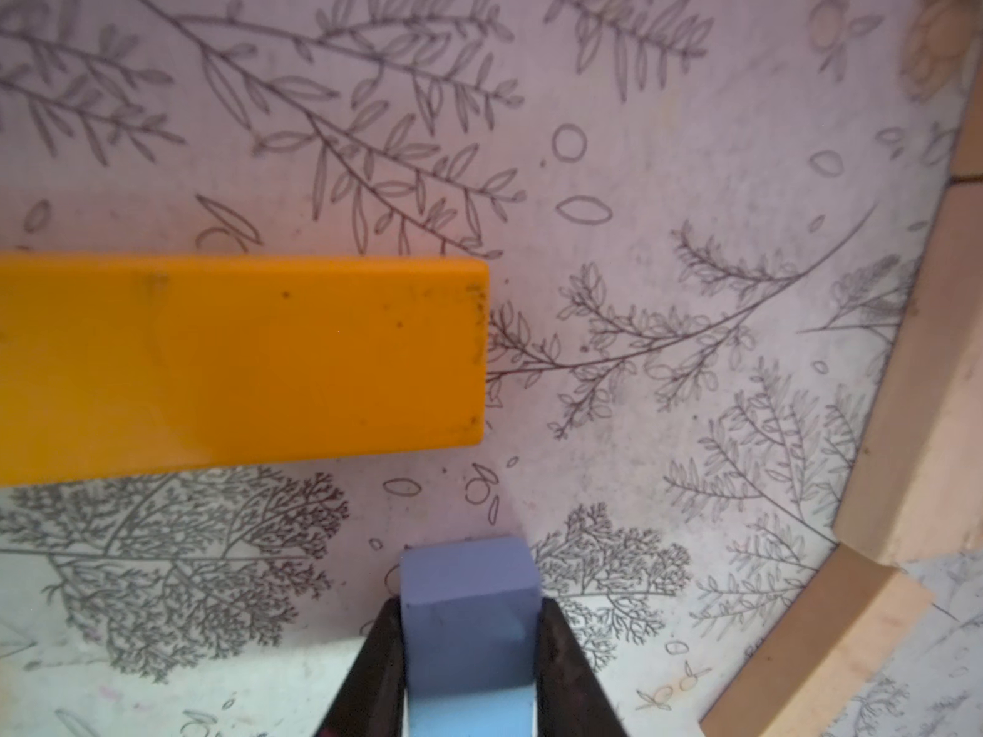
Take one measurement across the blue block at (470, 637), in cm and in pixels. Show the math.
Physical size ≈ 2.6 cm
Opposite edges: (404, 640), (536, 635)
Apparent size = √((536 - 404)² + (640 - 635)²) = 132 px
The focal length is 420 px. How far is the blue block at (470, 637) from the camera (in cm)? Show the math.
Distance from the camera = focal length · physical size / apparent size = 420 · 2.6 / 132 = 8.3 cm
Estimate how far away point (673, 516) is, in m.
0.103
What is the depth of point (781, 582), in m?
0.120
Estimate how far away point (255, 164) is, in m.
0.063
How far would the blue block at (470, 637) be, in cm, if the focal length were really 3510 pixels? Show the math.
Distance from the camera = focal length · physical size / apparent size = 3510 · 2.6 / 132 = 69.1 cm
